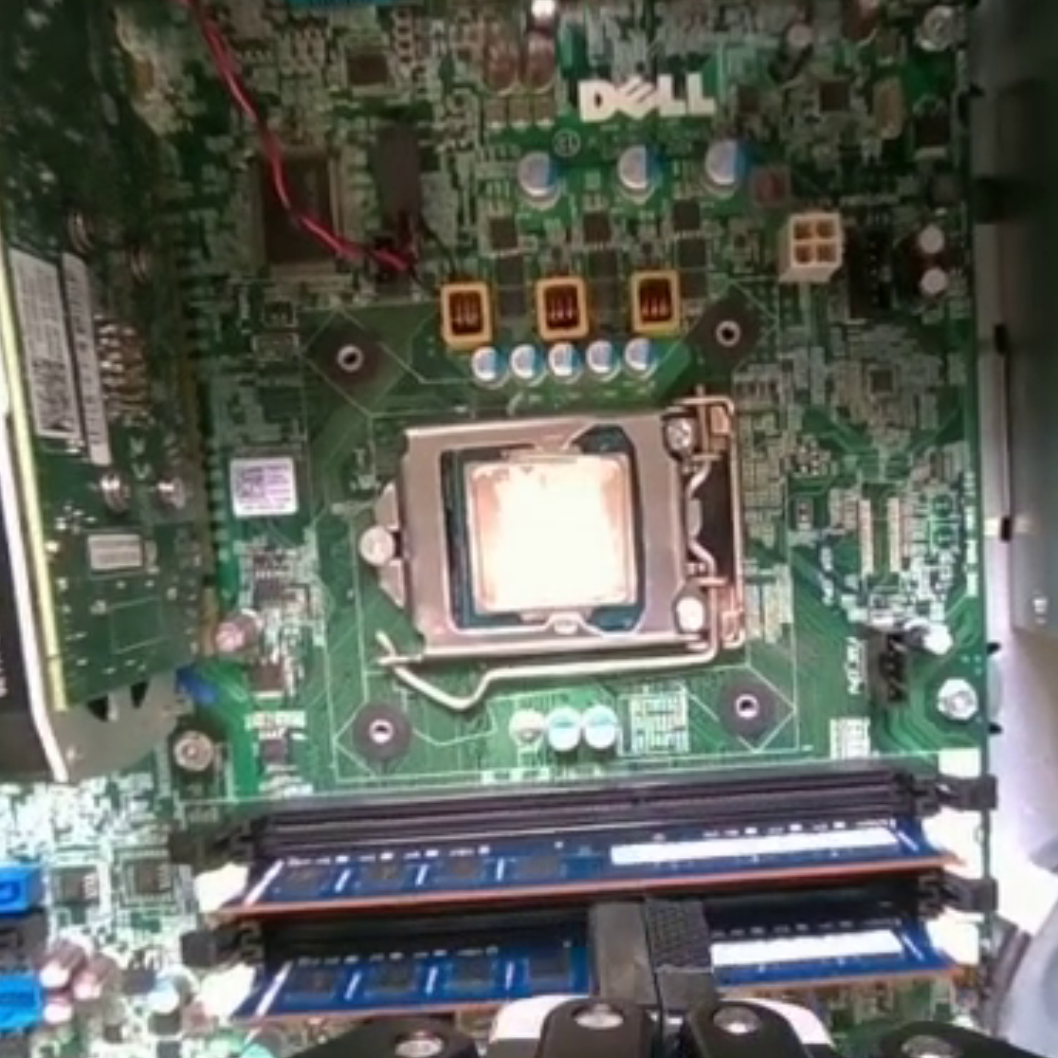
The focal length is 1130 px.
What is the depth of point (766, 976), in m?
0.203
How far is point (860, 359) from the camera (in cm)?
22.4
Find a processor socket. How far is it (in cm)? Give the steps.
Pixel: (558, 536)
Opposite edges: (376, 574), (741, 536)
Size in the image = √((741 − 376)² + (574 − 536)²) = 367 px
Real size ≈ 7.4 cm
Distance = focal length × real size / size in the image = 1130 × 7.4 / 367 = 22.8 cm
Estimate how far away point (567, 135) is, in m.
0.219
